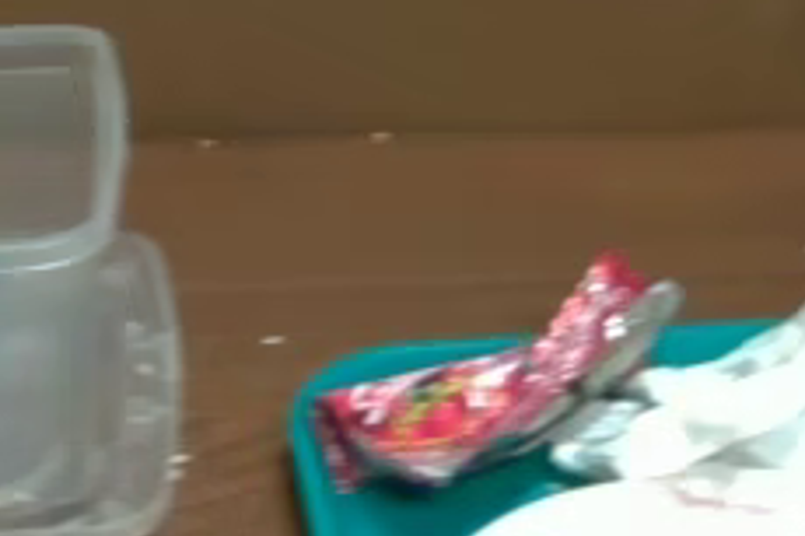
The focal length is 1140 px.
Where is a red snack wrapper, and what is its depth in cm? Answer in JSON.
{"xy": [421, 425], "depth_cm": 36.6}
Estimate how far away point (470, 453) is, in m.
0.35
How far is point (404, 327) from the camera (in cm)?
45.5
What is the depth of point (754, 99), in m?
0.63
